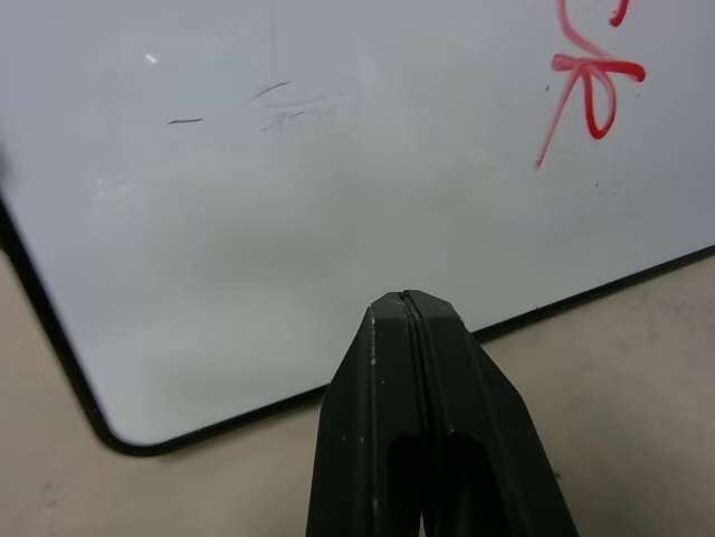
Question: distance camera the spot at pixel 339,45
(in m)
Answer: 0.114 metres

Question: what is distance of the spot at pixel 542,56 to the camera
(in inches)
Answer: 5.3 inches

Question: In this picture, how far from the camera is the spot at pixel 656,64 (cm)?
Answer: 15.2 centimetres

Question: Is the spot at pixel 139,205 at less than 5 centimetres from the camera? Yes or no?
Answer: no

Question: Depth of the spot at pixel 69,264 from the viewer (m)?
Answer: 0.107 metres

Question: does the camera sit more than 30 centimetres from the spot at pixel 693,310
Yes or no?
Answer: no

